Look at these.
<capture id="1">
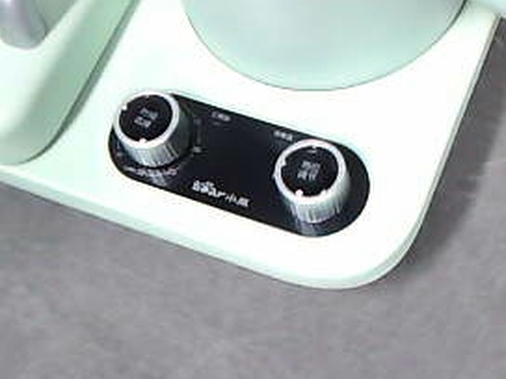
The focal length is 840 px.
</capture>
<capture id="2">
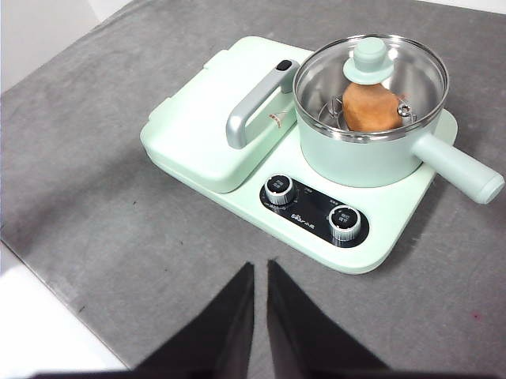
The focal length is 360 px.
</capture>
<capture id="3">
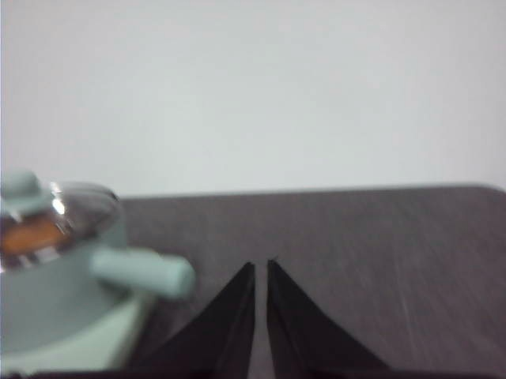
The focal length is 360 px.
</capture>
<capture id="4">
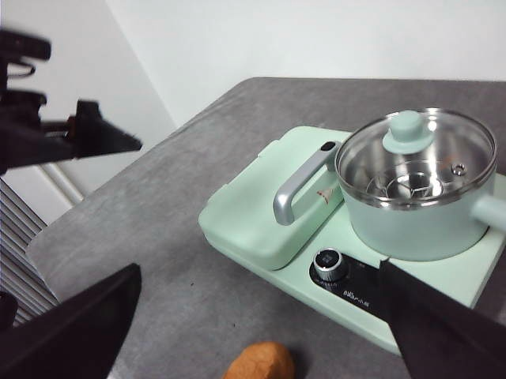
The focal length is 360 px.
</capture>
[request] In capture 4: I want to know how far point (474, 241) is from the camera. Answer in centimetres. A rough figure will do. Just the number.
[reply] 37
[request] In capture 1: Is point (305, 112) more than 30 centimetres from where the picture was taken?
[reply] Yep.
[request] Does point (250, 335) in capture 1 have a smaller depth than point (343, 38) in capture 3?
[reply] Yep.
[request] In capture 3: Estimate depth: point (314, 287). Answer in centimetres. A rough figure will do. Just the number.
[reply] 44
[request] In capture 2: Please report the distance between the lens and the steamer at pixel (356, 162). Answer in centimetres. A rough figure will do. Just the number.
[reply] 37
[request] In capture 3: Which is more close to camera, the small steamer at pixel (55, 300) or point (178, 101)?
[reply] small steamer at pixel (55, 300)
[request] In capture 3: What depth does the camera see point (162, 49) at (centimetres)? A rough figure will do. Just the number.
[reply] 65
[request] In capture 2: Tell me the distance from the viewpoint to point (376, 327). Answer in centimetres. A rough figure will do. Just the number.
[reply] 38
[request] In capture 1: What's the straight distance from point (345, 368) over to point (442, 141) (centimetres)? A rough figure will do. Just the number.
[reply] 12
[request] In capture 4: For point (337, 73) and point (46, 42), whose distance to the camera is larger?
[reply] point (337, 73)
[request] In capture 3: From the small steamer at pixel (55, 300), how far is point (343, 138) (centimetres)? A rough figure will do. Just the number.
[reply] 56
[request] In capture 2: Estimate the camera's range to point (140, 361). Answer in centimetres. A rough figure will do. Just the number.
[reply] 40
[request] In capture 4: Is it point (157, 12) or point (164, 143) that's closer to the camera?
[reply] point (164, 143)
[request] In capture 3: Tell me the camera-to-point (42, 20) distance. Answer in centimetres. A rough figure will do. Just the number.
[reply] 64
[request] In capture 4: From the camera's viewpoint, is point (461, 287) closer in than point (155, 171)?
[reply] Yep.
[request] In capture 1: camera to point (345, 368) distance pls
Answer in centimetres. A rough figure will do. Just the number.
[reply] 41
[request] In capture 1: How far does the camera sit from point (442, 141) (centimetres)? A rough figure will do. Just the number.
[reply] 39
